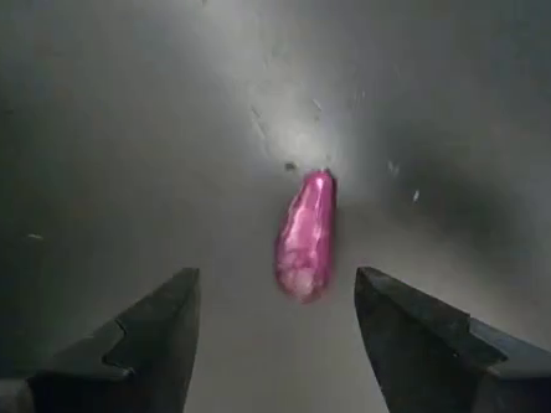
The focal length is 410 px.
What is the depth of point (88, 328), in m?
0.245
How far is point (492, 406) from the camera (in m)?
0.057
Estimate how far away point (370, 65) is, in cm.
16.9
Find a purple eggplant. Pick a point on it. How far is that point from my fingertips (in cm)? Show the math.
Where the fingertips would meet: pixel (289, 291), depth ≈ 10.9 cm
Purple eggplant: pixel (304, 235), depth ≈ 16.9 cm
Ahead = object depth - fingertip depth = 16.9 - 10.9 = 6.0 cm
Right of the fingertips ≈ 1.2 cm
Down from the fingertips ≈ -1.3 cm
Straight-line distance = √(ahead² + right² + down²) = √(6.0² + 1.2² + (-1.3)²) = 6.3 cm
